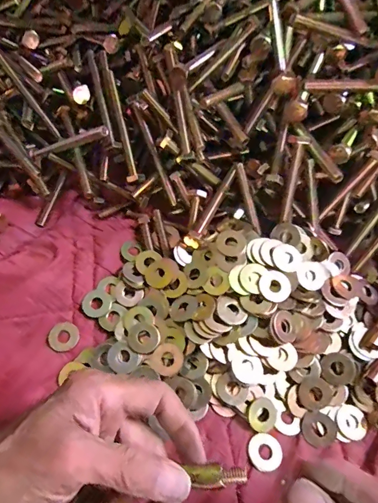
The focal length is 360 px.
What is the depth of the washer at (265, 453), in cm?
26.0
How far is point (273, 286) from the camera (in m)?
0.280
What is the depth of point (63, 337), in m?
0.288
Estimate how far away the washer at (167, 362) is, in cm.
27.8
